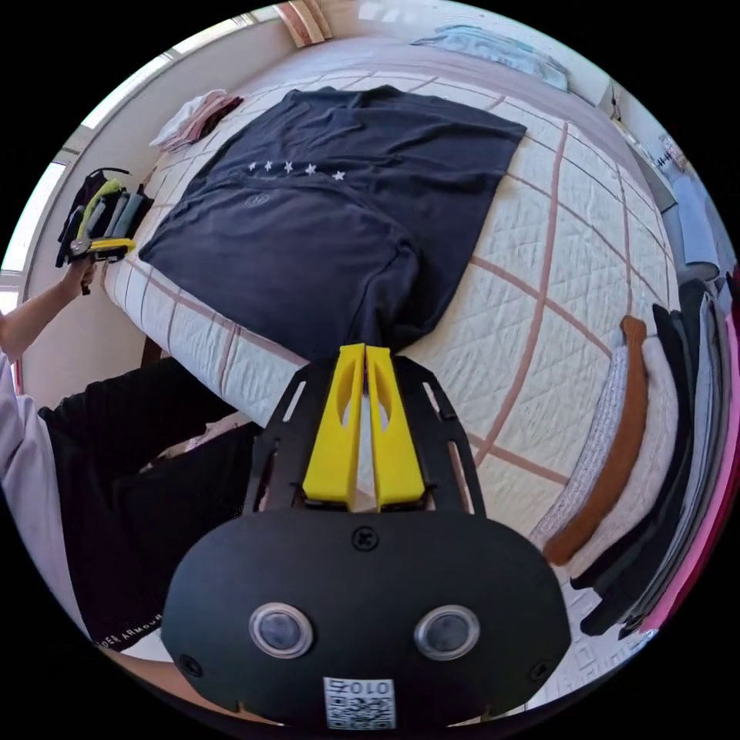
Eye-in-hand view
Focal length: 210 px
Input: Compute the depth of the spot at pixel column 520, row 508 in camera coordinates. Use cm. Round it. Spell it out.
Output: nineteen centimetres
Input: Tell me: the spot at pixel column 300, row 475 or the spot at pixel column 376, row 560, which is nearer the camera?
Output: the spot at pixel column 376, row 560
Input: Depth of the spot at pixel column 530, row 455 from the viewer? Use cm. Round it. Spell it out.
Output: nineteen centimetres
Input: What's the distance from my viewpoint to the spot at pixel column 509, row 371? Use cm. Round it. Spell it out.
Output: nineteen centimetres
